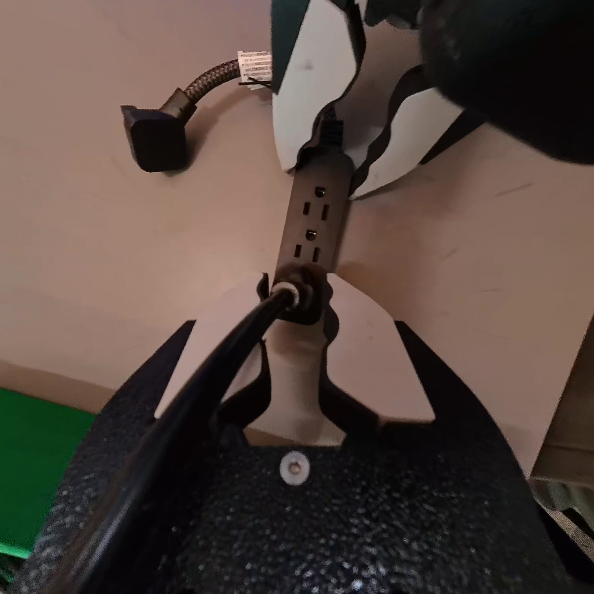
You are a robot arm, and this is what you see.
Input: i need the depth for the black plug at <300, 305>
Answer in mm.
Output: 118mm
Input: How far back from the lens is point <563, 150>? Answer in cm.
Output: 4.0cm
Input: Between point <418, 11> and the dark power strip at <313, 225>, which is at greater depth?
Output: the dark power strip at <313, 225>
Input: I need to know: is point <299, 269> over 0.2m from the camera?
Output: no
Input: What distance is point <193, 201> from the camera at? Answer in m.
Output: 0.191m
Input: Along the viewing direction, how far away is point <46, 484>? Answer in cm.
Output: 14.3cm
